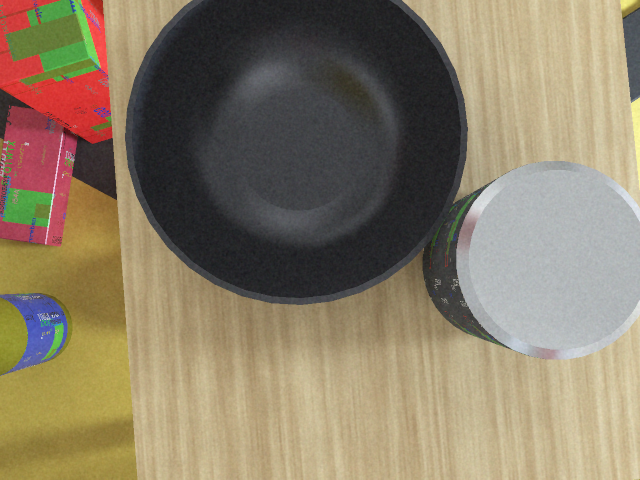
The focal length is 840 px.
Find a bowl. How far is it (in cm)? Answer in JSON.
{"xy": [296, 143], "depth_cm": 41.7}
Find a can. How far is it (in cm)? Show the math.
Location: (540, 261)
Opposite edges: (531, 163), (531, 356)
Span in pixels = 356 - 163 = 193 px
Real span ≈ 7.1 cm
Distance from the camera = focal length · real span / span in pixels = 840 · 7.1 / 193 = 30.9 cm
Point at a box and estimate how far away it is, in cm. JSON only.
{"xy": [35, 177], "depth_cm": 71.2}
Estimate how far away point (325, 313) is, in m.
0.42
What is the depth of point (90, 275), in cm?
75.1
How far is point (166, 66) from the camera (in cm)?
38.4
